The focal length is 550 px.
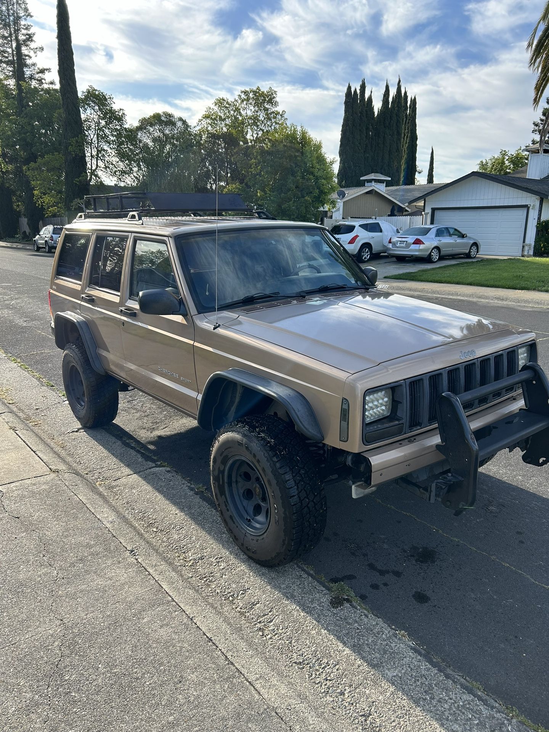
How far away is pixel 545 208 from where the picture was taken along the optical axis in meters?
25.4

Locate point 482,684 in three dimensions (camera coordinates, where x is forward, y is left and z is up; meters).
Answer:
(2.39, -0.91, -1.39)

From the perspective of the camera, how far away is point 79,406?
5461mm

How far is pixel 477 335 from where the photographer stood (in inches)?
133

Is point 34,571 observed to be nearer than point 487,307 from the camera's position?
Yes

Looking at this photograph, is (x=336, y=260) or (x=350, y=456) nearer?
(x=350, y=456)

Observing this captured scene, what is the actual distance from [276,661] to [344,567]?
83 cm

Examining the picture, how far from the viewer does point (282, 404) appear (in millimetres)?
2904

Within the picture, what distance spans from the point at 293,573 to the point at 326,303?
176cm

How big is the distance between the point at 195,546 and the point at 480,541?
180cm

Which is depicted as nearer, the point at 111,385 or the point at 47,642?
the point at 47,642

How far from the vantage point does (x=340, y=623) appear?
109 inches

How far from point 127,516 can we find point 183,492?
1.56 ft

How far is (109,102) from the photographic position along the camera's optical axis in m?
36.4

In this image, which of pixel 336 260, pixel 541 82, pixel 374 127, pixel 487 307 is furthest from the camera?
pixel 374 127

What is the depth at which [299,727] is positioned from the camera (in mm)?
2201

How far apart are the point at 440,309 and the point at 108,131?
38475 mm

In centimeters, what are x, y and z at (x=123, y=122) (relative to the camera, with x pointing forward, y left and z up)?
(3747, 1034, 1662)

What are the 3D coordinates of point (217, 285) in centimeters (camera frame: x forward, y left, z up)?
(380, 40, 56)

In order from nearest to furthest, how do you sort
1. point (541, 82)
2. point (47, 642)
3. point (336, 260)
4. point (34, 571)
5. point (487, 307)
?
1. point (47, 642)
2. point (34, 571)
3. point (336, 260)
4. point (487, 307)
5. point (541, 82)

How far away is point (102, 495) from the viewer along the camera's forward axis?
13.5ft

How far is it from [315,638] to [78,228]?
428cm

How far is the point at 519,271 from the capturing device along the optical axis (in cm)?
1812
